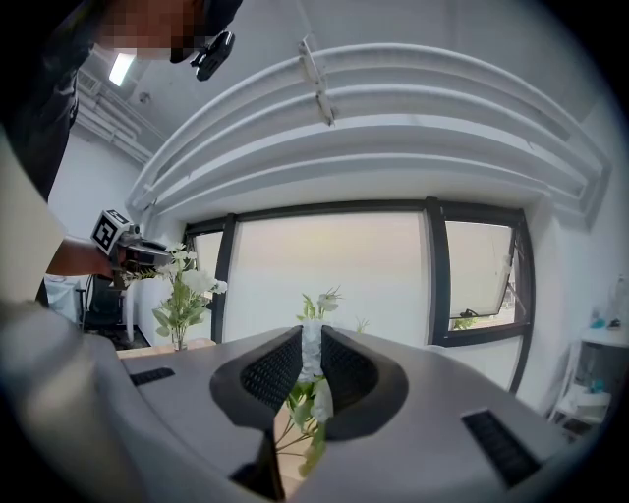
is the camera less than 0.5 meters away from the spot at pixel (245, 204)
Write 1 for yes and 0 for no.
0
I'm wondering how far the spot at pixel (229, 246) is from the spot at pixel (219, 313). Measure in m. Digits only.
0.632
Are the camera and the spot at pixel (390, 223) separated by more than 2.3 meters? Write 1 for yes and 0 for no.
0
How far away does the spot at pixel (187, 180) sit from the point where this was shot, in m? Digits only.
1.003
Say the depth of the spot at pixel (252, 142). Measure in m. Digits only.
0.728
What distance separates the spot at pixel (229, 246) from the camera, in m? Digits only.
1.284
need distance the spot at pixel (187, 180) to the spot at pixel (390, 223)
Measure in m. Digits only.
1.701
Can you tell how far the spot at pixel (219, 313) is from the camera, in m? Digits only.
1.158
